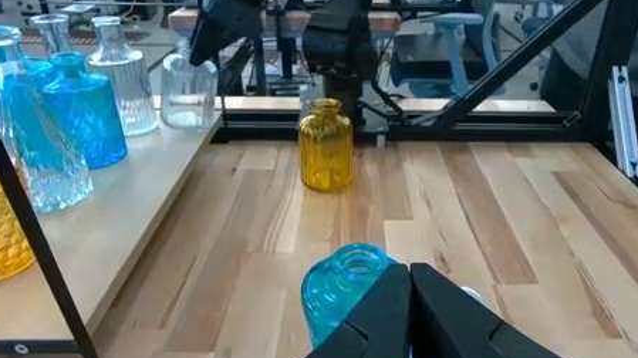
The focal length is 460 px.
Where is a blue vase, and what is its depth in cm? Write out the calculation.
Location: (344, 274)
Opposite edges: (305, 319), (369, 245)
Span in the image = √((369 − 305)² + (319 − 245)²) = 98 px
Real span ≈ 5.9 cm
Distance = focal length × real span / span in the image = 460 × 5.9 / 98 = 27.7 cm
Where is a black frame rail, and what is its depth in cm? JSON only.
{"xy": [78, 345], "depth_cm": 28.6}
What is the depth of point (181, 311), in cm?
36.8
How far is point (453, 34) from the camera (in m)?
2.031
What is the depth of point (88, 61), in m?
0.508
